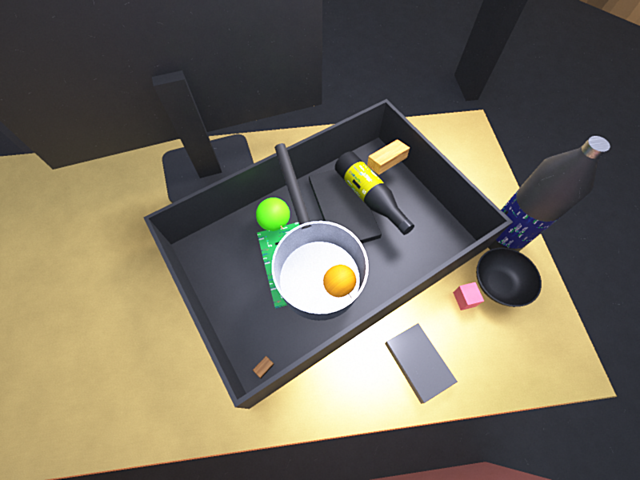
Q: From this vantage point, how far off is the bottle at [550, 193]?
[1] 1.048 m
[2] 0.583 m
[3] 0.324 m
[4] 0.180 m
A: 2
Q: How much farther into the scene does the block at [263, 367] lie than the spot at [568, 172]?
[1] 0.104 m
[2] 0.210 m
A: 1
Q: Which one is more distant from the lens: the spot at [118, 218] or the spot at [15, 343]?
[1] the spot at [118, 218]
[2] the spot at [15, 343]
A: 1
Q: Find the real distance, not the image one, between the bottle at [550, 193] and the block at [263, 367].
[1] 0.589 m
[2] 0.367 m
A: 1
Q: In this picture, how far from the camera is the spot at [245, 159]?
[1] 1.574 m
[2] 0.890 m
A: 2
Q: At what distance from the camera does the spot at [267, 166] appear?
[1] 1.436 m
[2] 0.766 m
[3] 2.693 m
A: 2
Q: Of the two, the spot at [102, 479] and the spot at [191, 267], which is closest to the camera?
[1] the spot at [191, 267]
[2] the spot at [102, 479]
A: 1
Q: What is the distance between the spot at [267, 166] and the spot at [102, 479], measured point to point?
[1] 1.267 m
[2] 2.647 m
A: 1
